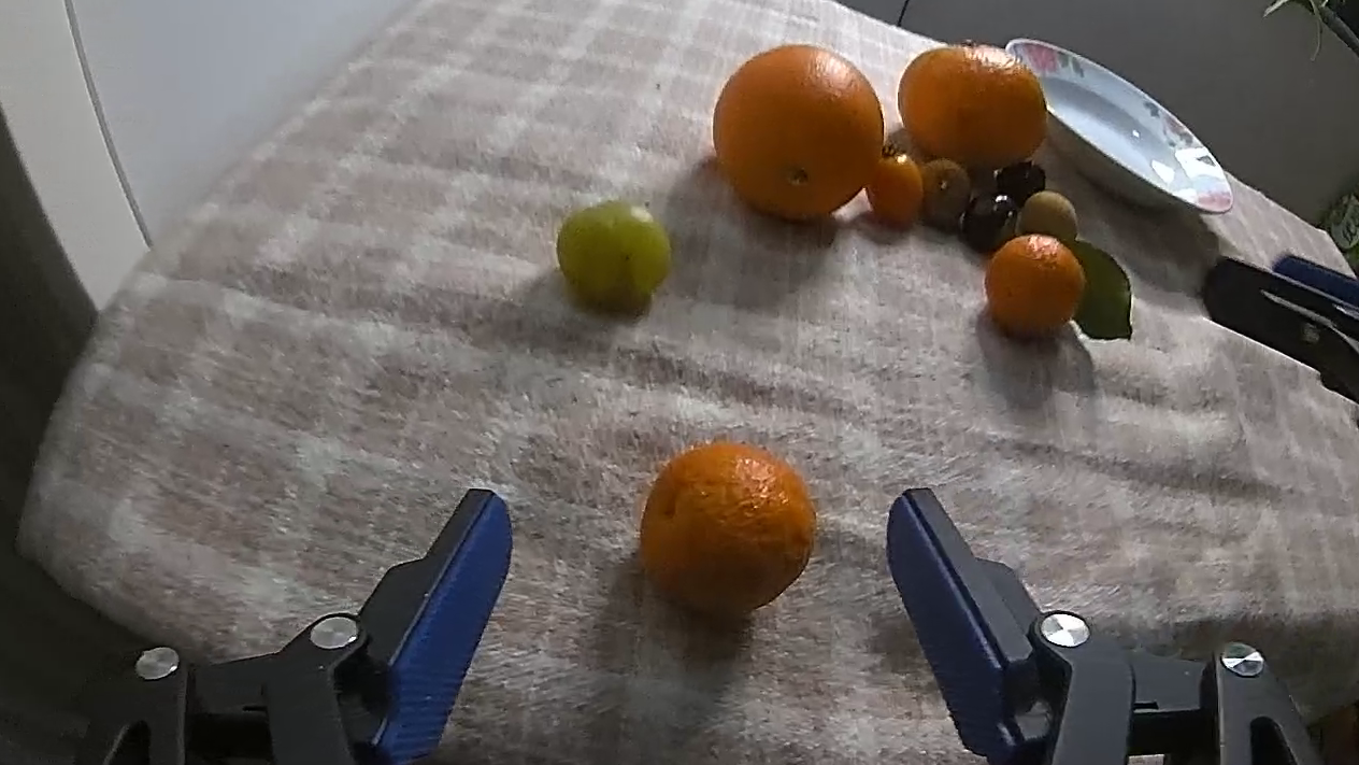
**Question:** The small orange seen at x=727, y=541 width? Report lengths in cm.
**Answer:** 3.7 centimetres

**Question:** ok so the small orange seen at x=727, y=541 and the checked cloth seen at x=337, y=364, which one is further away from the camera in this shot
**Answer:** the checked cloth

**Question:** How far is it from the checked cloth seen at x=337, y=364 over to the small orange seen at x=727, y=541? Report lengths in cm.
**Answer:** 12.1 centimetres

